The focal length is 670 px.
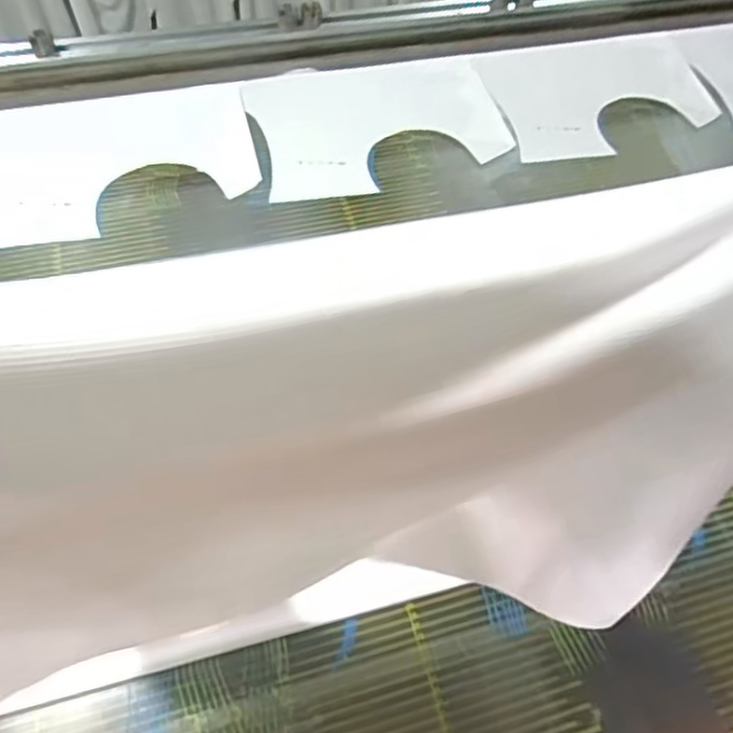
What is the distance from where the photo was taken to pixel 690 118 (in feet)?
3.80

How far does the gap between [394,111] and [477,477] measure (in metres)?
0.84

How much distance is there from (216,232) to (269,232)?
2.98 inches

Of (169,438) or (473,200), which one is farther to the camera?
(473,200)

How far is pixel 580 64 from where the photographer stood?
121.3 centimetres

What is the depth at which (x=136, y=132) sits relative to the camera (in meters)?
1.07

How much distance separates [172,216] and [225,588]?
0.64 meters

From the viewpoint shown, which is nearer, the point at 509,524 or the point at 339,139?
the point at 509,524

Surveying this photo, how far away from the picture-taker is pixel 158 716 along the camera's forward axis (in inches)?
24.12

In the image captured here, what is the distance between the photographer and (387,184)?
102.8cm

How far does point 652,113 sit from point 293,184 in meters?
0.66

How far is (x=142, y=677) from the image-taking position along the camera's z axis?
62.3 centimetres

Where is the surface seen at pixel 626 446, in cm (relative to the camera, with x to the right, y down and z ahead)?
(16.4, 5.0, 42.2)

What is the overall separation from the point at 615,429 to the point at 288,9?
108.5 cm

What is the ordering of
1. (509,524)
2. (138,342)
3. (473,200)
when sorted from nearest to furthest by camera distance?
1. (138,342)
2. (509,524)
3. (473,200)

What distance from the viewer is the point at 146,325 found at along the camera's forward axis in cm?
38.6

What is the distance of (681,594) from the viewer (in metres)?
0.68

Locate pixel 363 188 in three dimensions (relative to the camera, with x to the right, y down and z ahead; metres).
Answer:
(-0.005, -0.271, 1.018)

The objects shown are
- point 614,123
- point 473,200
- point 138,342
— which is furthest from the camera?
point 614,123

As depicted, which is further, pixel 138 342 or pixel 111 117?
pixel 111 117

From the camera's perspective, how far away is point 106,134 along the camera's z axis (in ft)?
3.52

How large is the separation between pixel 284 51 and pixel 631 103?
2.085 feet

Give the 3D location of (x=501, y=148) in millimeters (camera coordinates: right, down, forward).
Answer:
(220, -356, 1092)
